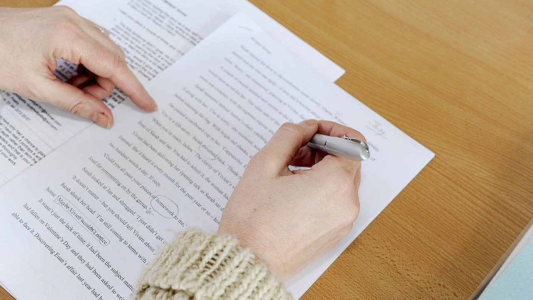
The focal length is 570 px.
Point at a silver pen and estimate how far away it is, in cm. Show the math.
Location: (340, 146)
Edges: (309, 141), (369, 153)
Span in pixels = √((369 - 309)² + (153 - 141)²) = 61 px
Physical span ≈ 4.9 cm
Distance = focal length · physical span / span in pixels = 570 · 4.9 / 61 = 45.8 cm
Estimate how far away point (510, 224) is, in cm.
50.8
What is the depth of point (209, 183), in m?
0.52
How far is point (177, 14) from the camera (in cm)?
62.8
